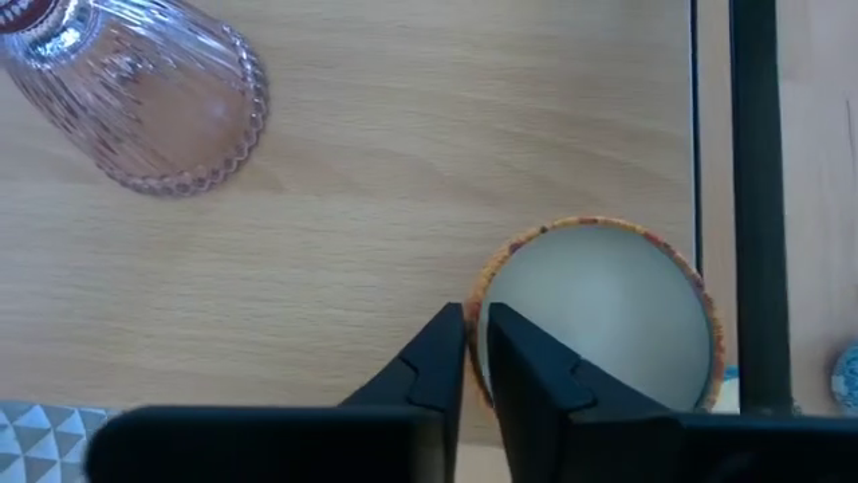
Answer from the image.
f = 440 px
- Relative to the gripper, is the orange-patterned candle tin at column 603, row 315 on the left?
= No
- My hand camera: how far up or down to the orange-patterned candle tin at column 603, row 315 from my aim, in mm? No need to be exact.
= 3 up
